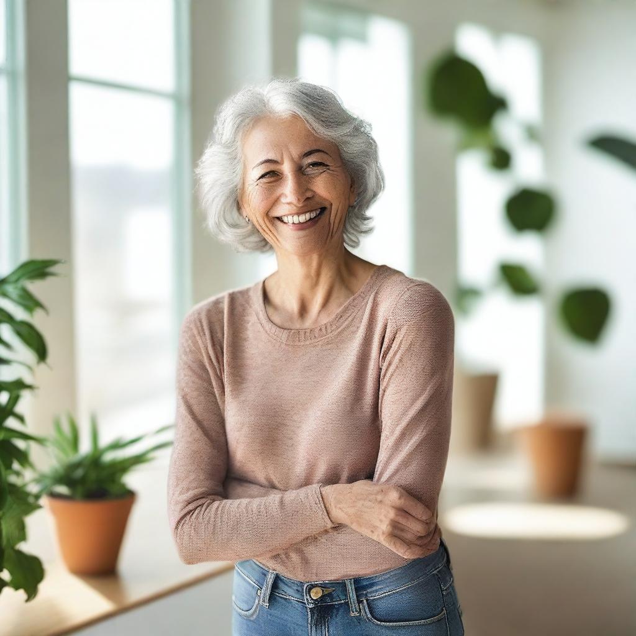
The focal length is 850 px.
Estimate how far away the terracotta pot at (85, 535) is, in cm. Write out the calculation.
Edge pixels: (46, 501), (135, 501)
Actual size ~ 25.7 cm
Size in the image = 135 - 46 = 89 px
Distance from the camera = focal length * actual size / size in the image = 850 * 25.7 / 89 = 245.4 cm
